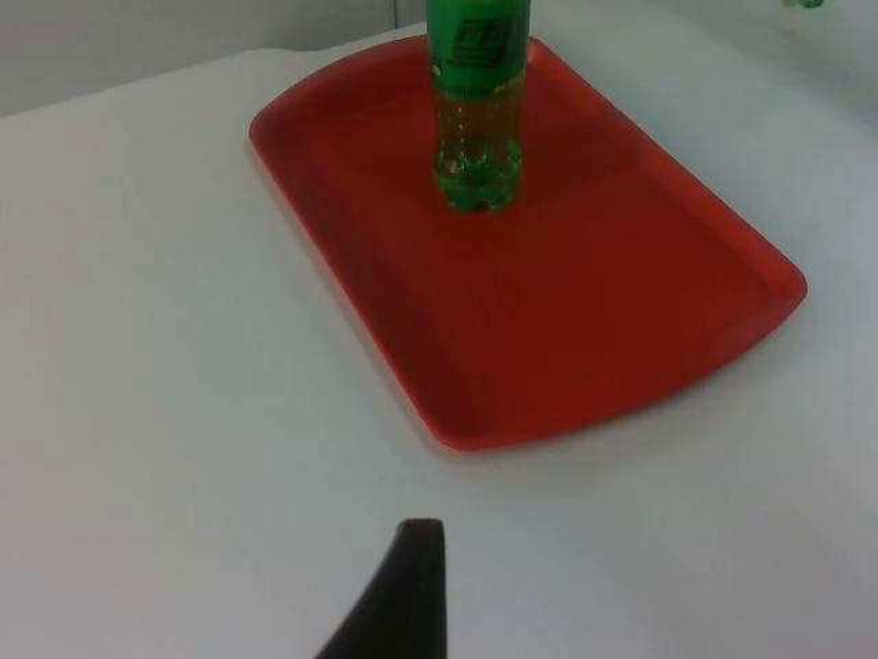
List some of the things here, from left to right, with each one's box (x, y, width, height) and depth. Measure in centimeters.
1. red tray: [251, 37, 556, 412]; 53.8 cm
2. green plastic bottle: [428, 0, 103, 211]; 48.2 cm

